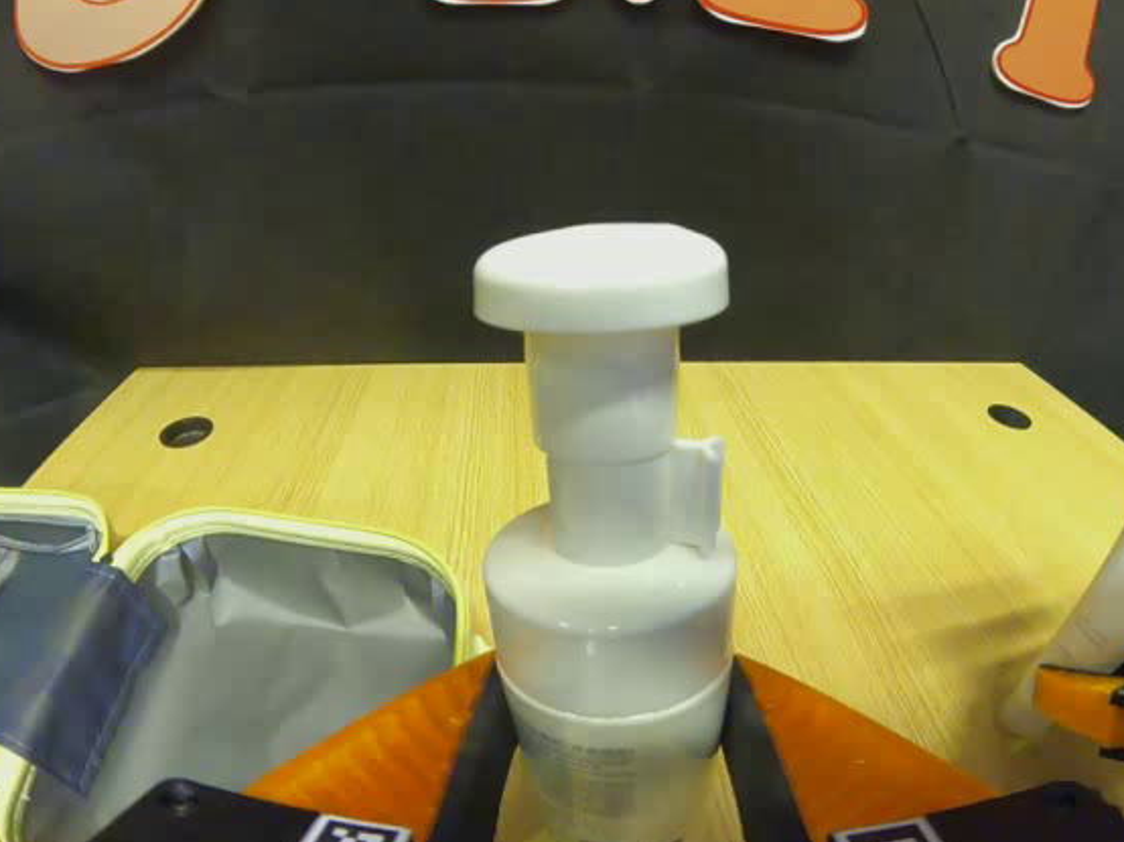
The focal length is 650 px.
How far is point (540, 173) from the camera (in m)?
0.529
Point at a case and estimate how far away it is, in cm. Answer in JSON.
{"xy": [220, 636], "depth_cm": 31.8}
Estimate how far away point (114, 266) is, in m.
0.502
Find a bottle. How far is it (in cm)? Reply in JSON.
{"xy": [615, 560], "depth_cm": 10.2}
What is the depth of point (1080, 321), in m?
0.750
